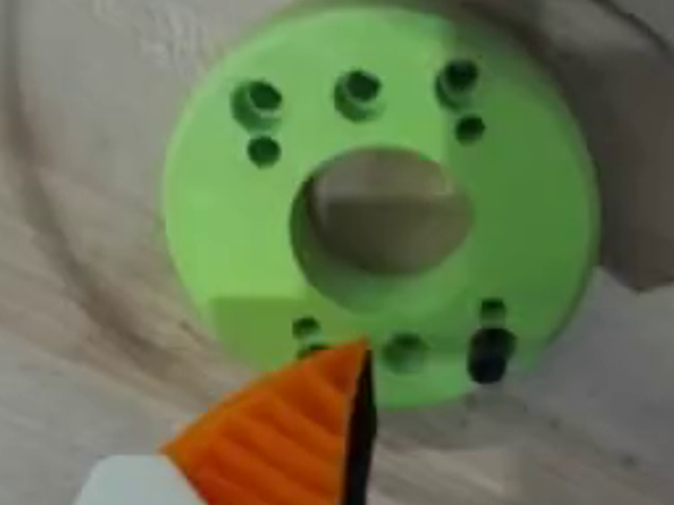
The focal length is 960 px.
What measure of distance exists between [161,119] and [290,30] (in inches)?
1.75

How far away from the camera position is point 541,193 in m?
0.188

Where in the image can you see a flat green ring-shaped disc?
(377, 198)

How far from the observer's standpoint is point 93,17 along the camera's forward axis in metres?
0.206

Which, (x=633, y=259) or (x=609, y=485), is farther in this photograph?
(x=609, y=485)

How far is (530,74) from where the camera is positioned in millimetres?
181

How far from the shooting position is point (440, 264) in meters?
0.212

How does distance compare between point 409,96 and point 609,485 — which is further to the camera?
point 609,485

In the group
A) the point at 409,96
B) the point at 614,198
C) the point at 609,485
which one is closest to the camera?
the point at 409,96

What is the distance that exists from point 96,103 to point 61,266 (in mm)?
41

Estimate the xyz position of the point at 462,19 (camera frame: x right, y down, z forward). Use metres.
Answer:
(0.024, -0.043, 0.182)

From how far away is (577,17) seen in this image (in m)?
0.192

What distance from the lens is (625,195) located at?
0.208 metres

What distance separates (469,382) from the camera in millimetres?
210

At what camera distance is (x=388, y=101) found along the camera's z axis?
18.4cm

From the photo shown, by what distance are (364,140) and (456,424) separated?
0.087 m

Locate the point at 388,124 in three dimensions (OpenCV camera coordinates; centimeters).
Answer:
(1.0, -2.4, 18.6)

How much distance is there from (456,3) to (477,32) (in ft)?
0.042
